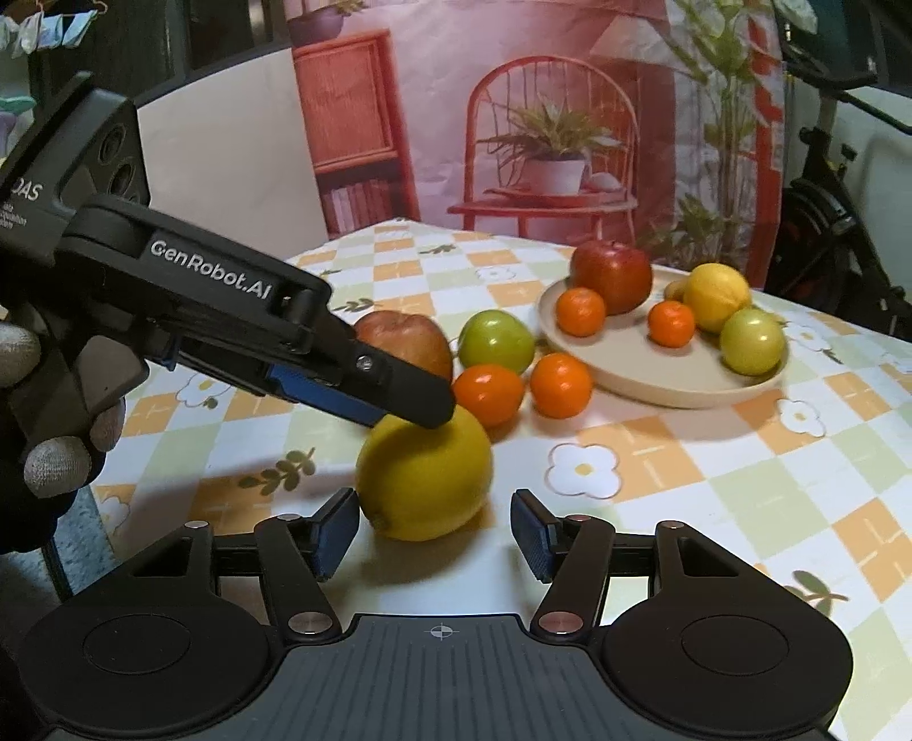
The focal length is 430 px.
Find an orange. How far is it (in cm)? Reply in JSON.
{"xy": [558, 382], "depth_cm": 22.3}
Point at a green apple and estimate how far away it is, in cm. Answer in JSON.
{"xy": [752, 341], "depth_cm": 22.4}
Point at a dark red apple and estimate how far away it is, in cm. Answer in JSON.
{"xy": [615, 271], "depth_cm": 29.0}
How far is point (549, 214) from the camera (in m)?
0.90
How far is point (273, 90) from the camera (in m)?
0.92
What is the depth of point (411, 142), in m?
0.79
